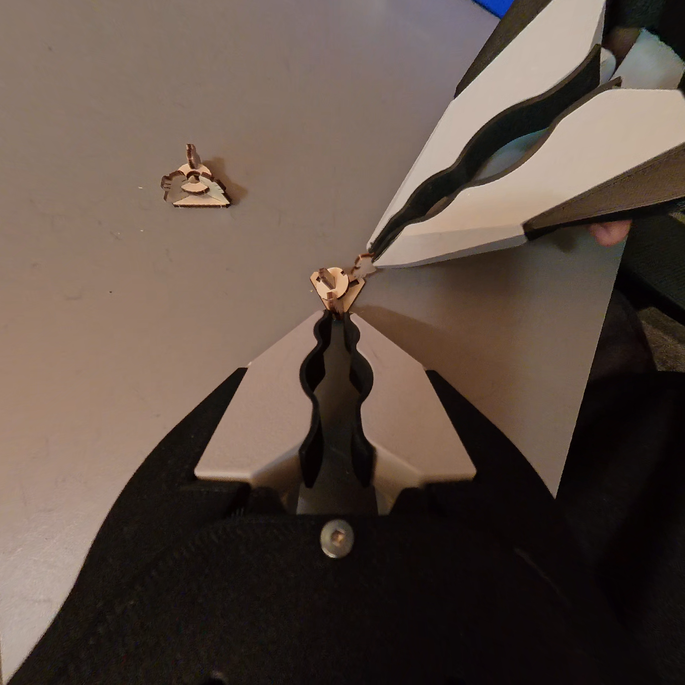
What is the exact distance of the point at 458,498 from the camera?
60 mm

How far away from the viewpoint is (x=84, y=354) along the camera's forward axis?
5.13 inches

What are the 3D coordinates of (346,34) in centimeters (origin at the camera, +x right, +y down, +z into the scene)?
(0.3, -21.8, 20.4)

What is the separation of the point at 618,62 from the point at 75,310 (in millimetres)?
234

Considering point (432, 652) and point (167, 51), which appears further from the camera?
point (167, 51)

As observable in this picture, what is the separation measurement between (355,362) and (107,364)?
11.5cm

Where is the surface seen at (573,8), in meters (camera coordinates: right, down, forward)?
(0.069, -0.100, 0.086)

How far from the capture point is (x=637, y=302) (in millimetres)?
304

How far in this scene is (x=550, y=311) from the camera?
18.1 cm

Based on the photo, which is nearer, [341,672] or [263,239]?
[341,672]

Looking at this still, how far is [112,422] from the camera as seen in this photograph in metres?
0.126

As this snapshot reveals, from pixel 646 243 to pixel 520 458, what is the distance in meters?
0.354

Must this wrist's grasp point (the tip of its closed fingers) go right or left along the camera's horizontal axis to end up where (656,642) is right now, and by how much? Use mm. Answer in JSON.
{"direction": "right", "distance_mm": 133}

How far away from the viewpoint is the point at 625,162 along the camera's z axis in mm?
80

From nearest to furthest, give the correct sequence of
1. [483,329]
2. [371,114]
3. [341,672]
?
[341,672], [483,329], [371,114]

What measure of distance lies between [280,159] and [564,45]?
0.444ft

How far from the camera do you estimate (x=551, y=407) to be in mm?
166

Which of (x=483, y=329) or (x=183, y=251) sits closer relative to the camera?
(x=183, y=251)

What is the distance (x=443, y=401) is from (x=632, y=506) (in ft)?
0.521

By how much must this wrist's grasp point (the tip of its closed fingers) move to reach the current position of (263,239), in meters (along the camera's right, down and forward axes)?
(-0.044, -0.042, 0.006)

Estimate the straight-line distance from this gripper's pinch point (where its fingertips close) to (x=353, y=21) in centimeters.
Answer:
22.4

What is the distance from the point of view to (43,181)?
0.472 feet

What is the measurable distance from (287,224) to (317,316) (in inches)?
2.74

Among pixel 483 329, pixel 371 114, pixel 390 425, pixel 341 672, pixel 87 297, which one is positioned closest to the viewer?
pixel 341 672

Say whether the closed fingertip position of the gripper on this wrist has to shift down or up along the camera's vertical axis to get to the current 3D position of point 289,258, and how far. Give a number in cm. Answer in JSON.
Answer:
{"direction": "up", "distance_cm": 3.2}

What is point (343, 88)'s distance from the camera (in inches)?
7.57

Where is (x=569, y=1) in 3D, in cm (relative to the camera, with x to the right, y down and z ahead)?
(6.8, -10.2, 8.6)
